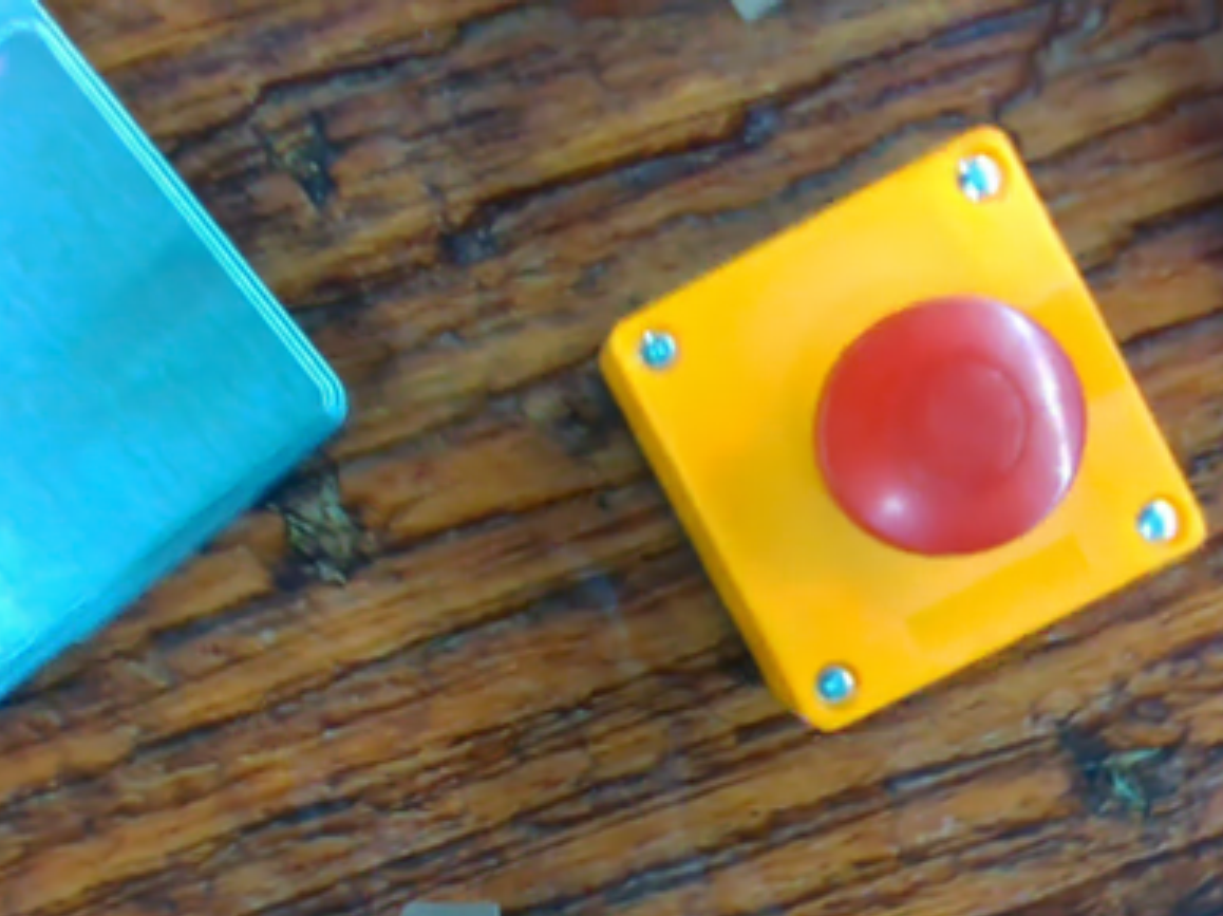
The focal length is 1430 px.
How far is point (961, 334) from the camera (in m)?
0.207
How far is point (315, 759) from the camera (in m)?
0.301
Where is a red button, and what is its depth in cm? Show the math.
Location: (952, 432)
Endpoints: (819, 426), (1085, 426)
Size in the image = 1085 - 819 = 266 px
Real size ≈ 3.8 cm
Distance = focal length · real size / size in the image = 1430 · 3.8 / 266 = 20.4 cm
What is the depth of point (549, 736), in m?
0.298
